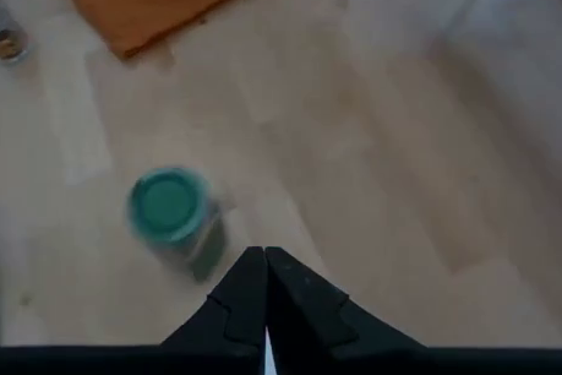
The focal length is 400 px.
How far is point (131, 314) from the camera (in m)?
0.296
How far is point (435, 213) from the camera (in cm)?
31.1
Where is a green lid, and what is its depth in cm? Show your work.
Pixel: (167, 205)
Opposite edges: (129, 206), (207, 206)
Span in pixels = 207 − 129 = 78 px
True span ≈ 4.2 cm
Distance from the camera = focal length × true span / span in pixels = 400 × 4.2 / 78 = 21.5 cm
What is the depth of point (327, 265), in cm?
30.1
